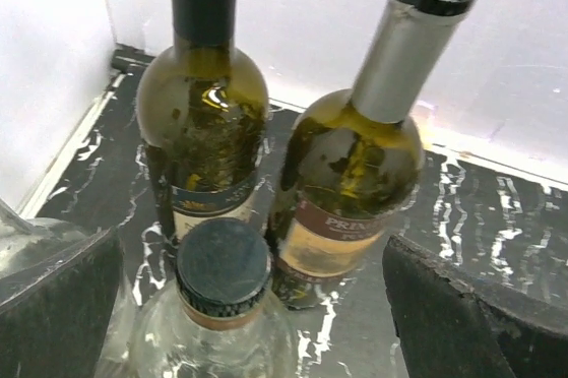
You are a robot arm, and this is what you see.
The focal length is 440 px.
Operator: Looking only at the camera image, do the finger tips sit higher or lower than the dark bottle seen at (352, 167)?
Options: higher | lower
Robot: lower
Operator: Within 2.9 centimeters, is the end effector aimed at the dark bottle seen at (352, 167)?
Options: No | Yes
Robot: No
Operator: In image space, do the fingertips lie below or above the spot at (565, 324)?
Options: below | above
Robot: above
